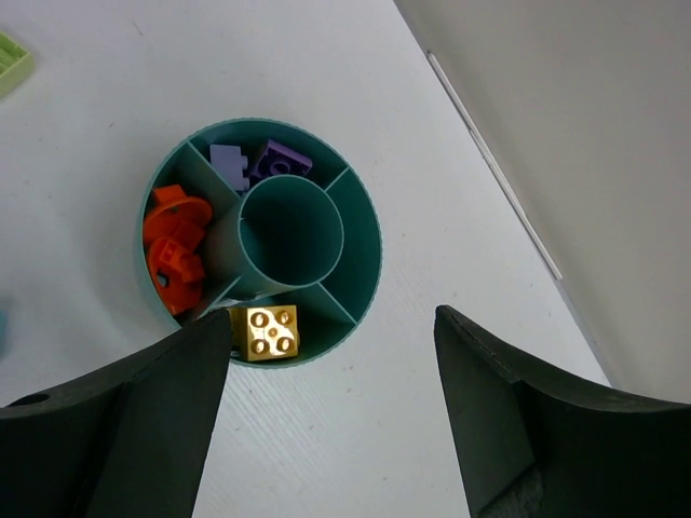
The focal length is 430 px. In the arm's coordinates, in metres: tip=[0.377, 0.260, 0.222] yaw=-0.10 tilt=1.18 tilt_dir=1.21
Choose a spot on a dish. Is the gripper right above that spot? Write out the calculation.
Dish: pixel (378, 255)
Going straight down, the gripper lands at: (204, 342)
Offset right in the picture ≈ 0.090 m
Offset up in the picture ≈ 0.055 m
Picture right, in the arm's axes = (cos(yaw), sin(yaw)) = (cos(-0.10), sin(-0.10)) = (0.995, -0.100)
Picture up, in the arm's axes = (-sin(yaw), cos(yaw)) = (0.100, 0.995)
Move = offset right × picture right + offset up × picture up = 0.090 × (0.995, -0.100) + 0.055 × (0.100, 0.995) = (0.095, 0.046) m
Goal = tip + move = (0.377, 0.260) + (0.095, 0.046) = (0.472, 0.306) m
Length of the move = √(0.095² + 0.046²) = 0.106 m
Lined up (within 0.02 m)? 0.106 ≥ 0.02, so no
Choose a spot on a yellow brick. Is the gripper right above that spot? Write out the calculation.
Yellow brick: pixel (267, 331)
Going straight down, the gripper lands at: (204, 342)
Offset right in the picture ≈ 0.019 m
Offset up in the picture ≈ 0.004 m
Picture right, in the arm's axes = (cos(yaw), sin(yaw)) = (cos(-0.10), sin(-0.10)) = (0.995, -0.100)
Picture up, in the arm's axes = (-sin(yaw), cos(yaw)) = (0.100, 0.995)
Move = offset right × picture right + offset up × picture up = 0.019 × (0.995, -0.100) + 0.004 × (0.100, 0.995) = (0.019, 0.002) m
Goal = tip + move = (0.377, 0.260) + (0.019, 0.002) = (0.396, 0.262) m
Length of the move = √(0.019² + 0.002²) = 0.019 m
Lined up (within 0.02 m)? 0.019 < 0.02, so yes
